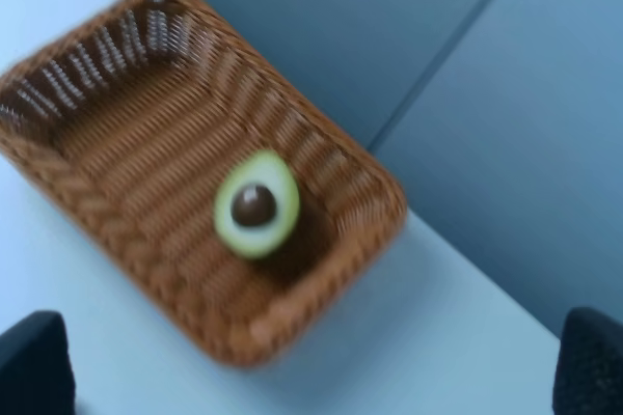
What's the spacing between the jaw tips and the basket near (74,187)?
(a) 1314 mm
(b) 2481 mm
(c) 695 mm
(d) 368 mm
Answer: (d)
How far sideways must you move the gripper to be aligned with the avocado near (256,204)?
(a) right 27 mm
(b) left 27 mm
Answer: (b)
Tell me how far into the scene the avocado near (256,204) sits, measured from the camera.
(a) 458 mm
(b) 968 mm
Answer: (a)
